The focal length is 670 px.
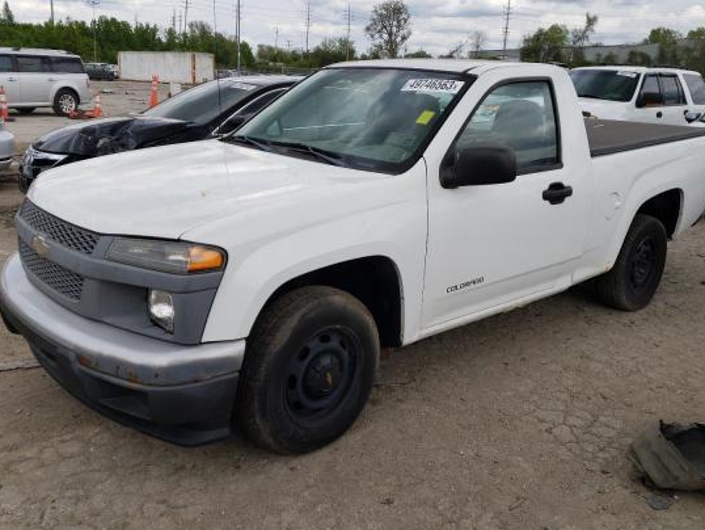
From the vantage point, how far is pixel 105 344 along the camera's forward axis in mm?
2598

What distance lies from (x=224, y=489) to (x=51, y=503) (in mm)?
680

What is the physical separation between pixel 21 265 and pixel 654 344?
3.93 meters

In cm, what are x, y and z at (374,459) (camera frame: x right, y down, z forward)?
(10, 90, 312)

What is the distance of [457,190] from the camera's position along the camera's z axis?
333cm

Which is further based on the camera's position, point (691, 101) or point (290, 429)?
point (691, 101)

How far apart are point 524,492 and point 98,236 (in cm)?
209

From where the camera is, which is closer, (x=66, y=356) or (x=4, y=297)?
(x=66, y=356)

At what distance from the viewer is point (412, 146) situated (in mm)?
3312

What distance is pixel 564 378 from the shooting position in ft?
13.2

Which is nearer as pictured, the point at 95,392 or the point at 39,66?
the point at 95,392

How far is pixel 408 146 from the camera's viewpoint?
3328mm

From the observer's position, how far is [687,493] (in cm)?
292

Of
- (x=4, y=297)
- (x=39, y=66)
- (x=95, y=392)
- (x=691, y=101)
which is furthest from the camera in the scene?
(x=39, y=66)

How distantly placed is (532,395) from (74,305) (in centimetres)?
245

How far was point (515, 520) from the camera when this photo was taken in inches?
108

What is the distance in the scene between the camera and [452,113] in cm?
339

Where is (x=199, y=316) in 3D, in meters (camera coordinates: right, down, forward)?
(-0.57, 0.19, 2.53)

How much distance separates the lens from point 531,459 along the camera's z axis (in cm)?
317

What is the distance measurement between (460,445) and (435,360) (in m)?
0.97

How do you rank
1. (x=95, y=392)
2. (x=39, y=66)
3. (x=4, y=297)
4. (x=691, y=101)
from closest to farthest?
(x=95, y=392)
(x=4, y=297)
(x=691, y=101)
(x=39, y=66)

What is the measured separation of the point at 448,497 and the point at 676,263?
476 cm

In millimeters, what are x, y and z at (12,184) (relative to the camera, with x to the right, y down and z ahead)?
(-4599, -1093, 9223)
